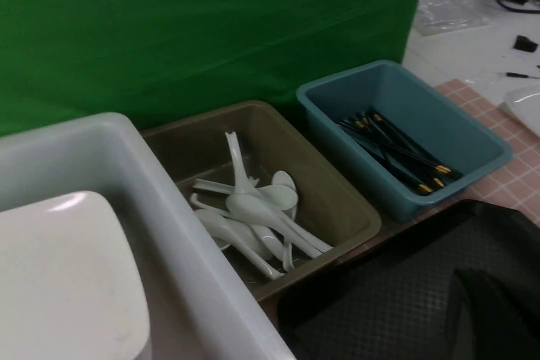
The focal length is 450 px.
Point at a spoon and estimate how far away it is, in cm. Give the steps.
Position in the image: (245, 205)
Edges: (227, 197), (306, 239)
Size in the image = √((306 − 227)² + (239 − 197)²) = 89 px
Actual size ≈ 12.4 cm
Distance = focal length × actual size / size in the image = 450 × 12.4 / 89 = 62.7 cm
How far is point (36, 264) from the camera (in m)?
0.478
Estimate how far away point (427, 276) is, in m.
0.620
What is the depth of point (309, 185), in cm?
66.8
